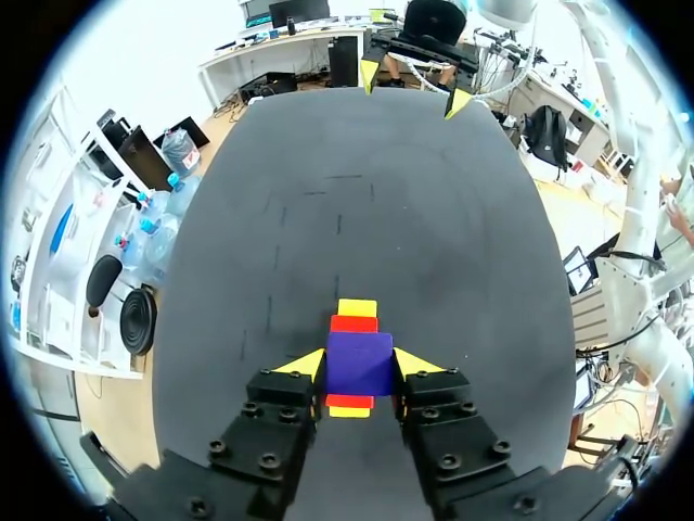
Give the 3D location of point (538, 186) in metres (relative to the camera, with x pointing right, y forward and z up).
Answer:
(1.455, 1.331, 0.639)

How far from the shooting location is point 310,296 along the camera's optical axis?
273 millimetres

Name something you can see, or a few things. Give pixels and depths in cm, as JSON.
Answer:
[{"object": "purple cube", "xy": [360, 355], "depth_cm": 9.7}]

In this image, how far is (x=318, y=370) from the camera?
0.090 m

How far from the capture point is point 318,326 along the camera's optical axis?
260mm

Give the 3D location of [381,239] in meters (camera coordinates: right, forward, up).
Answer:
(0.031, 0.301, 0.035)

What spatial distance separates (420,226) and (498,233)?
130mm

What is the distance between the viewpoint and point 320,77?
202.8 centimetres

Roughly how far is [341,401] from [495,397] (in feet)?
0.725

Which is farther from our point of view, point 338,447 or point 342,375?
point 338,447

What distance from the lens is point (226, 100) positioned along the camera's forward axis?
1.919 meters

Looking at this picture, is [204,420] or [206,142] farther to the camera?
[206,142]

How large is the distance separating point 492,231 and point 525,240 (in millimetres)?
68

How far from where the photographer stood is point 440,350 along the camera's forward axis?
0.802 feet

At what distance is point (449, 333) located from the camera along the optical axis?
9.90 inches

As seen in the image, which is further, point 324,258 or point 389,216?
point 389,216

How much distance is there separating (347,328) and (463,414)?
94 millimetres

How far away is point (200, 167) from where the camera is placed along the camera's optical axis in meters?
1.454
